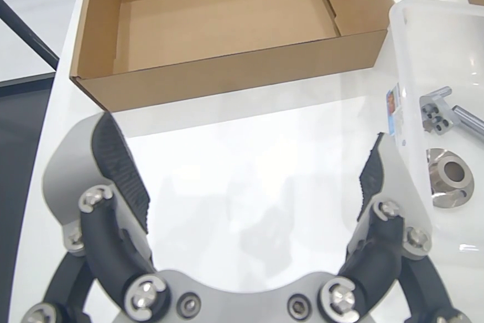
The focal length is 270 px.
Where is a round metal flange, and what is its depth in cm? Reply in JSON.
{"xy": [450, 176], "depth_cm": 23.7}
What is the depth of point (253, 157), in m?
0.27
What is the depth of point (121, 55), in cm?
33.3
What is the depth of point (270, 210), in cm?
24.3
